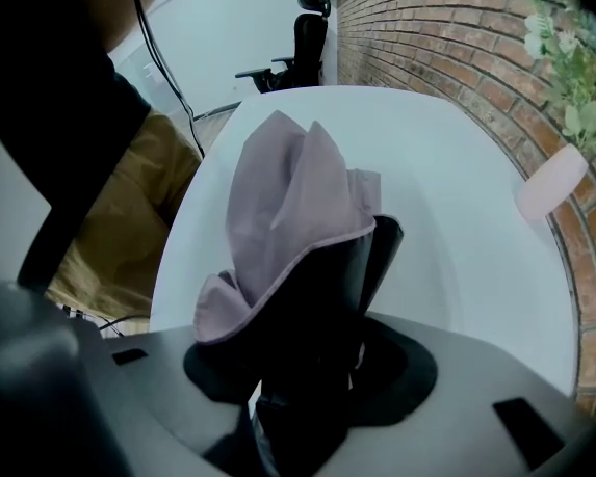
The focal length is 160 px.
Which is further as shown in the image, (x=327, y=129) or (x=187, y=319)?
(x=327, y=129)

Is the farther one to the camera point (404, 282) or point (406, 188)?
point (406, 188)

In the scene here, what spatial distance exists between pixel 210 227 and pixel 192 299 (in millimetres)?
74

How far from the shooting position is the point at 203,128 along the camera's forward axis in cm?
180.7

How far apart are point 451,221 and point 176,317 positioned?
0.28m

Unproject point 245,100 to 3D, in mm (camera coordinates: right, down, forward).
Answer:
(-142, -355, 314)

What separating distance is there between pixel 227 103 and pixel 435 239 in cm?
289.0

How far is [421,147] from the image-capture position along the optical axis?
0.17m

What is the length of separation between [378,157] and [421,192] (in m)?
0.07

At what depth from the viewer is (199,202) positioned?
6.89 inches

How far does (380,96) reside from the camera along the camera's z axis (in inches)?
10.06

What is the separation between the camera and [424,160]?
0.16 meters

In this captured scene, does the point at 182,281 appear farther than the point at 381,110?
No

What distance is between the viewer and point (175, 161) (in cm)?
25.0

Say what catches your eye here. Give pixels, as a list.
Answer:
- white table [454,182]
- folded umbrella [288,199]

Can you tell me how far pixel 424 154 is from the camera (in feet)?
0.53

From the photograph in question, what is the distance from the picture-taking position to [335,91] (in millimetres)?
279

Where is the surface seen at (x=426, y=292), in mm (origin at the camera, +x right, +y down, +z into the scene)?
(100, 44, 97)
